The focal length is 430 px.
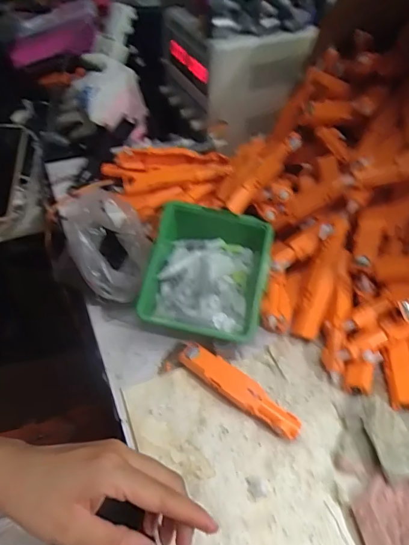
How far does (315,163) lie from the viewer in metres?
0.476

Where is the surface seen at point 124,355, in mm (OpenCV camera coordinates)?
(-75, 78, 405)

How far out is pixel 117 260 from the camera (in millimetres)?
423

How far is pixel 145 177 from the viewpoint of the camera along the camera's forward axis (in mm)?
472

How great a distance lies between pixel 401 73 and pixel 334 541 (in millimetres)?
435

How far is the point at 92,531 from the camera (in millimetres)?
256

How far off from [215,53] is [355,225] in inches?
8.65

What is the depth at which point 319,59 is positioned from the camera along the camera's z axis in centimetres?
47.6

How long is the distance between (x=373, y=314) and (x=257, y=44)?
0.958ft

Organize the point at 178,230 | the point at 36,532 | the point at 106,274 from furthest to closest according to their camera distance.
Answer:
the point at 178,230, the point at 106,274, the point at 36,532

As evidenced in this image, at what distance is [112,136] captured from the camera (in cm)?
52.7

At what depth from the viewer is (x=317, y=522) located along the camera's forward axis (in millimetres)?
338

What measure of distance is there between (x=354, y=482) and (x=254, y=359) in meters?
0.132

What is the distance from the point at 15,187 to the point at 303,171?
346 millimetres

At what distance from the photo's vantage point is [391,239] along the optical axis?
422mm

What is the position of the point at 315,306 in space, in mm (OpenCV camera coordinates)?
(106, 33, 413)

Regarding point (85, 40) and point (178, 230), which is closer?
point (178, 230)

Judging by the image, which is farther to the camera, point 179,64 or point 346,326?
point 179,64

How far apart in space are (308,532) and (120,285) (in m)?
0.255

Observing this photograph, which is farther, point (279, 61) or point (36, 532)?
point (279, 61)

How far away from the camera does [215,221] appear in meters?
0.432

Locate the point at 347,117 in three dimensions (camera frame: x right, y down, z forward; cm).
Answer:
(15.3, -16.6, 46.1)

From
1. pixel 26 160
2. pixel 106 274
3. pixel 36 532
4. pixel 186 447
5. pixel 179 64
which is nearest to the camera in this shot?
pixel 36 532
